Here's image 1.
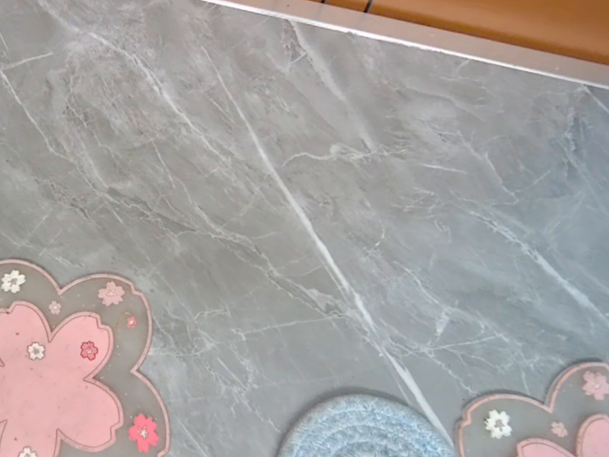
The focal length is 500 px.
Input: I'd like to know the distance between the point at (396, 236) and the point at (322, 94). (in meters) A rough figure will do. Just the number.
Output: 0.11
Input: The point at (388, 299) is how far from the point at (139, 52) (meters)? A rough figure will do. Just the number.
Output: 0.24
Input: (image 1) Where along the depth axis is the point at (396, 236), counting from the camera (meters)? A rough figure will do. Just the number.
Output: 0.36
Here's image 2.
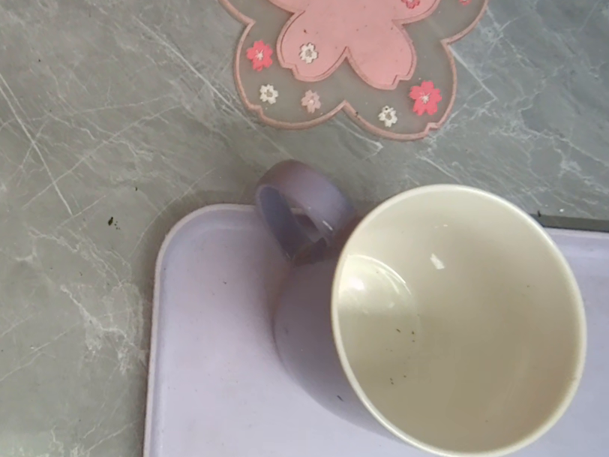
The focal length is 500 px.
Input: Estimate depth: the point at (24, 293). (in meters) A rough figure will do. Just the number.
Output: 0.23
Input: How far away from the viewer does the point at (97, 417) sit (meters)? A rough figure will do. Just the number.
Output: 0.23
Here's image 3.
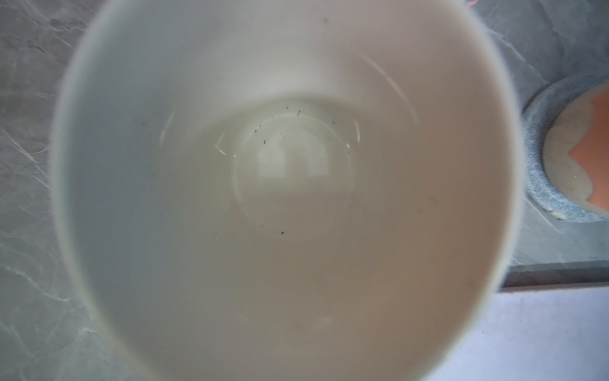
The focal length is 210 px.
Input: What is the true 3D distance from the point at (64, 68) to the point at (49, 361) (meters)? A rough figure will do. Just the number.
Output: 0.24
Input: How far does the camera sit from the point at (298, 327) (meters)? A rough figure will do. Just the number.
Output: 0.07
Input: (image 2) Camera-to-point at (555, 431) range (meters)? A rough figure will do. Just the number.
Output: 0.30
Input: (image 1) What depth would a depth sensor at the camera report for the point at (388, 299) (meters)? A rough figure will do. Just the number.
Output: 0.34
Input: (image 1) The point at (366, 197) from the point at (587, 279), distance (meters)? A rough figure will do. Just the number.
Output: 0.14
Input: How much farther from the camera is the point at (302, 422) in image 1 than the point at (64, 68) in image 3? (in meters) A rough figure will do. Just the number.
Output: 0.11
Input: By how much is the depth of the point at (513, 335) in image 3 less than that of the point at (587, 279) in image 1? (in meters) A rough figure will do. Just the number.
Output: 0.22
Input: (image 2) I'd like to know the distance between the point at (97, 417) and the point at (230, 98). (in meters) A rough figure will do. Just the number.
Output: 0.17
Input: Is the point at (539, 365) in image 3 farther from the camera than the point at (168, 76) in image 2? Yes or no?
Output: No
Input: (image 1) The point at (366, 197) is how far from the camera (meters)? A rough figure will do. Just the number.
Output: 0.37
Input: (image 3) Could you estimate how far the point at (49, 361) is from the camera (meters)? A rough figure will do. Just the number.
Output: 0.19
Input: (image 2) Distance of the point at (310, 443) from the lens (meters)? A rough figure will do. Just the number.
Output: 0.26
